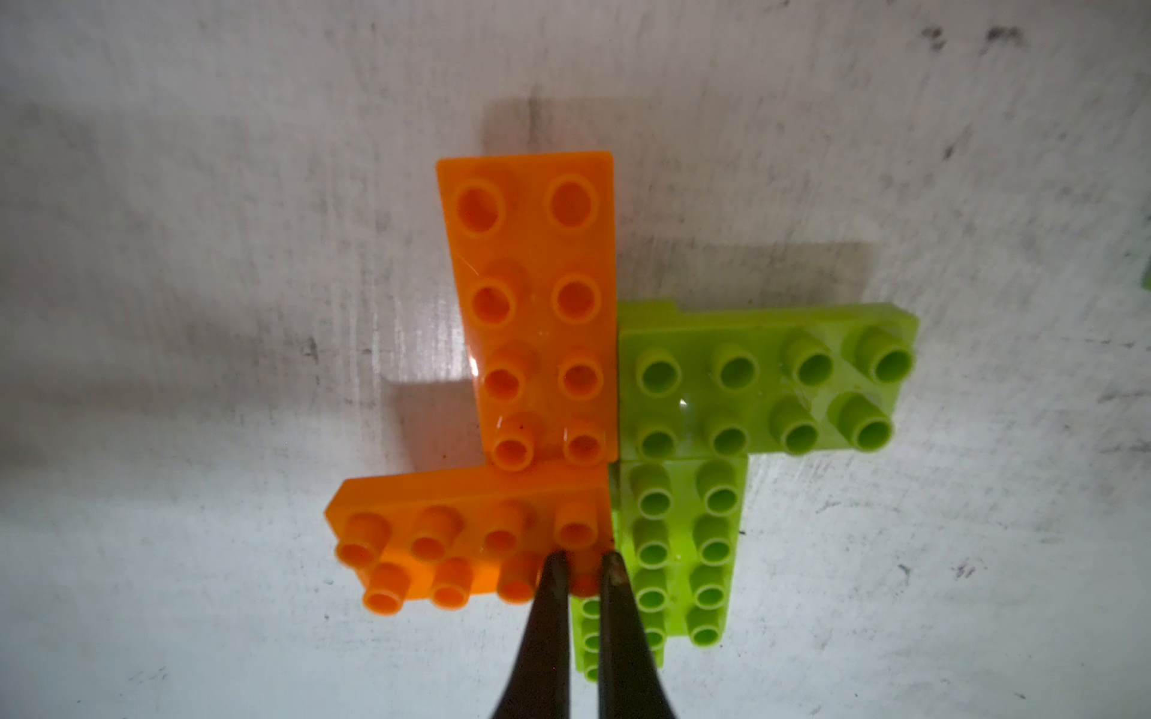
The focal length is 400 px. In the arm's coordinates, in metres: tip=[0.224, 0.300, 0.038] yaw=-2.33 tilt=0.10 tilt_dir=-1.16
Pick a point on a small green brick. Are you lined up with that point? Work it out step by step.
Small green brick: at (757, 380)
Going straight down, the gripper lands at: (580, 571)
Offset right in the image ≈ 0.040 m
Offset up in the image ≈ 0.044 m
Image right, in the arm's axes = (cos(yaw), sin(yaw)) = (cos(-2.33), sin(-2.33)) = (-0.688, -0.725)
Image up, in the arm's axes = (-sin(yaw), cos(yaw)) = (0.725, -0.688)
Move = offset right × image right + offset up × image up = 0.040 × (-0.688, -0.725) + 0.044 × (0.725, -0.688) = (0.004, -0.059) m
Target = tip + move = (0.224, 0.300) + (0.004, -0.059) = (0.228, 0.241) m
Length of the move = √(0.004² + (-0.059)²) = 0.059 m
Lined up (within 0.02 m)? 0.059 ≥ 0.02, so no
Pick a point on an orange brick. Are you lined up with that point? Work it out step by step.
Orange brick: at (529, 211)
Going straight down, the gripper lands at: (580, 571)
Offset right in the image ≈ -0.009 m
Offset up in the image ≈ 0.077 m
Image right, in the arm's axes = (cos(yaw), sin(yaw)) = (cos(-2.33), sin(-2.33)) = (-0.688, -0.725)
Image up, in the arm's axes = (-sin(yaw), cos(yaw)) = (0.725, -0.688)
Move = offset right × image right + offset up × image up = -0.009 × (-0.688, -0.725) + 0.077 × (0.725, -0.688) = (0.062, -0.046) m
Target = tip + move = (0.224, 0.300) + (0.062, -0.046) = (0.286, 0.254) m
Length of the move = √(0.062² + (-0.046)²) = 0.077 m
Lined up (within 0.02 m)? 0.077 ≥ 0.02, so no
